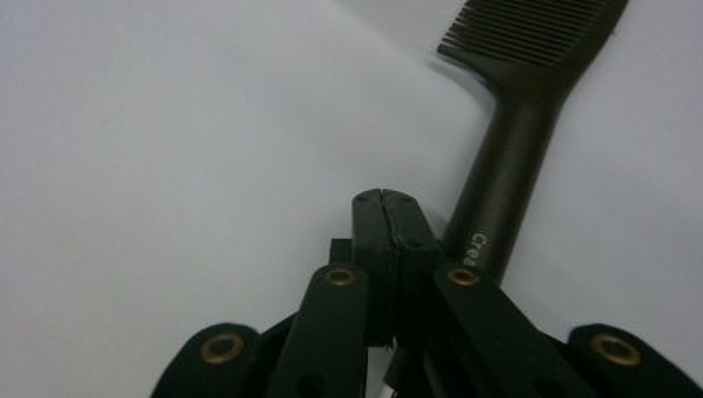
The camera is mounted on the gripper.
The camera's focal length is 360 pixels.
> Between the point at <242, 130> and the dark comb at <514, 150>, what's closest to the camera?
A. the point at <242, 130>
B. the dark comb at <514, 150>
B.
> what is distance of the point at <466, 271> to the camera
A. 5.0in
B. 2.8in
B.
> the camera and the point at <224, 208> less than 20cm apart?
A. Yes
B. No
A.
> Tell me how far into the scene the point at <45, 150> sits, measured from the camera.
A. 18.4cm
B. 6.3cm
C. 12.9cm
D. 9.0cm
C.
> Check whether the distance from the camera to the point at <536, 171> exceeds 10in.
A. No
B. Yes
A.
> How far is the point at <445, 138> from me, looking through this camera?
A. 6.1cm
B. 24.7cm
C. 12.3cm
C.
